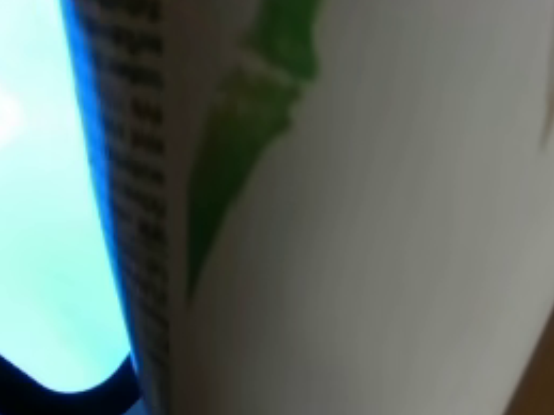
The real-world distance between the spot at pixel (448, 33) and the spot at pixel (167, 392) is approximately 4.2 cm.
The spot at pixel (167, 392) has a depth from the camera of 6.9 cm.
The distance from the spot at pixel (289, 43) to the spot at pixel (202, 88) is 0.9 cm.
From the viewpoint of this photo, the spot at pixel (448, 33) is 5.3 cm away.
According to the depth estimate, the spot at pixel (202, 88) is 5.8 cm from the camera.
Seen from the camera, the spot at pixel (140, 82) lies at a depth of 6.2 cm.
